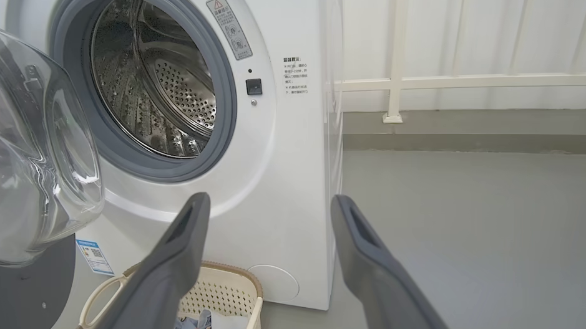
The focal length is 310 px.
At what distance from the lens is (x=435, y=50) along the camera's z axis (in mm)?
1079

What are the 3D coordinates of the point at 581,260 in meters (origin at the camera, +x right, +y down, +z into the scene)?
(0.595, 0.199, 0.682)

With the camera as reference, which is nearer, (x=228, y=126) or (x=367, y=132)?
(x=228, y=126)

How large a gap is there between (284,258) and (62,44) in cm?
49.1

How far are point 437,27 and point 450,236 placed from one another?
689 millimetres

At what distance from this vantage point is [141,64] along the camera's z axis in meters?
0.71

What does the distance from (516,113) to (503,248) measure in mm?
686

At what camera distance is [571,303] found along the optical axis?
59.7cm

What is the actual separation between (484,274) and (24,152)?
2.589ft

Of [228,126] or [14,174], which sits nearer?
[14,174]

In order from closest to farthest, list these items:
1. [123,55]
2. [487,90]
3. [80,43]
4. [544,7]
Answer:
[80,43] → [123,55] → [544,7] → [487,90]

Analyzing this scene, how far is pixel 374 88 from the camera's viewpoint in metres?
1.11

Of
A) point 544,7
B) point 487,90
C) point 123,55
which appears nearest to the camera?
point 123,55

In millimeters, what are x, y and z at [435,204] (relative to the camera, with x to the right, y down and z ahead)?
(383, 108, 881)

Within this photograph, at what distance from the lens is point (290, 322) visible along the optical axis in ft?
1.92

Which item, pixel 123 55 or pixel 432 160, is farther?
pixel 432 160

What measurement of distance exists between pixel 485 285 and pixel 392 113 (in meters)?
0.67

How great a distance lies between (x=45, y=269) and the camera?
11.24 inches

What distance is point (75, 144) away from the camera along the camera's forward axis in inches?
12.28

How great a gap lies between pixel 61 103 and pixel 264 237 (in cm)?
34.8

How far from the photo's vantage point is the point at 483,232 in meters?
0.78

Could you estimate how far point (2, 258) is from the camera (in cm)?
23.6

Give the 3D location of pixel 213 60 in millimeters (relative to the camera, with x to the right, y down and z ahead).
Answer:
(-105, -136, 386)
